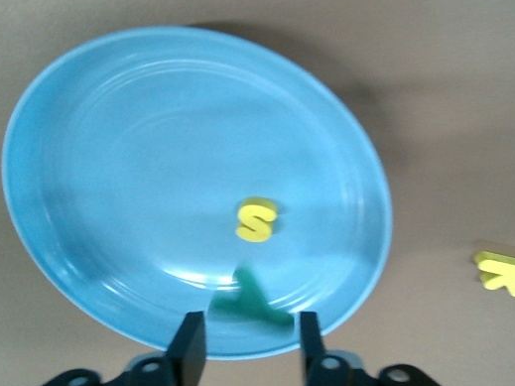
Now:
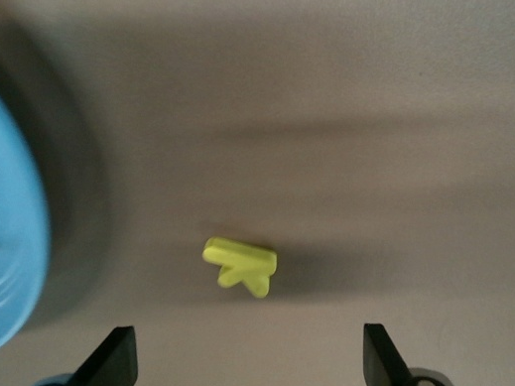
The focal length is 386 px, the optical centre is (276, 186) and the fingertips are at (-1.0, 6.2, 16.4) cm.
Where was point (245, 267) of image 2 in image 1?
[511, 275]
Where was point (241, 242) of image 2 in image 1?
[504, 255]
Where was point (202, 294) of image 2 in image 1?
[469, 293]
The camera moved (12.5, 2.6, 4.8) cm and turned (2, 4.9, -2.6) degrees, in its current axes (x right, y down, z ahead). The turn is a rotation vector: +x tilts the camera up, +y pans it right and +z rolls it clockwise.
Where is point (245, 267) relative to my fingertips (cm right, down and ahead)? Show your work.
Same point in image 1: (511, 275)
Lens distortion: small
Corrected for the turn = (511, 275) rotated by (-2, -4.9, 2.6) degrees = (465, 294)
Shift in x = 465 - 245 = 220 px
Pixels from centre = 465 - 276 = 189 px
Depth = (focal length * move right - pixels from centre * move ahead) / shift = (386 * 12.5 - 189 * 4.8) / 220 = (4825 - 907.2) / 220 = 3917.8 / 220 = 17.8 cm
Right of the camera = (x - centre x) * depth / focal length = (245 - 276) * 17.8 / 386 = -1.4 cm
Down from the camera = (y - centre y) * depth / focal length = (267 - 186) * 17.8 / 386 = 3.7 cm
Offset = (right, down, depth) - fingertips = (-1.4, 3.7, 17.8) - (-1.0, 6.2, 16.4) = (-0.4, -2.5, 1.4) cm
Would the fingertips close on that exact spot? no
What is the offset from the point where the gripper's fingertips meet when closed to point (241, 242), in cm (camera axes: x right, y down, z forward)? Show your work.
Same point in image 1: (504, 255)
Lens distortion: small
Corrected for the turn = (504, 255) rotated by (-2, -4.9, 2.6) degrees = (459, 275)
Shift in x = 459 - 241 = 218 px
Pixels from centre = 459 - 276 = 183 px
Depth = (focal length * move right - pixels from centre * move ahead) / shift = (386 * 12.5 - 183 * 4.8) / 218 = (4825 - 878.4) / 218 = 3946.6 / 218 = 18.1 cm
Right of the camera = (x - centre x) * depth / focal length = (241 - 276) * 18.1 / 386 = -1.6 cm
Down from the camera = (y - centre y) * depth / focal length = (242 - 186) * 18.1 / 386 = 2.6 cm
Offset = (right, down, depth) - fingertips = (-1.6, 2.6, 18.1) - (-1.0, 6.2, 16.4) = (-0.6, -3.6, 1.7) cm
Would the fingertips close on that exact spot? no
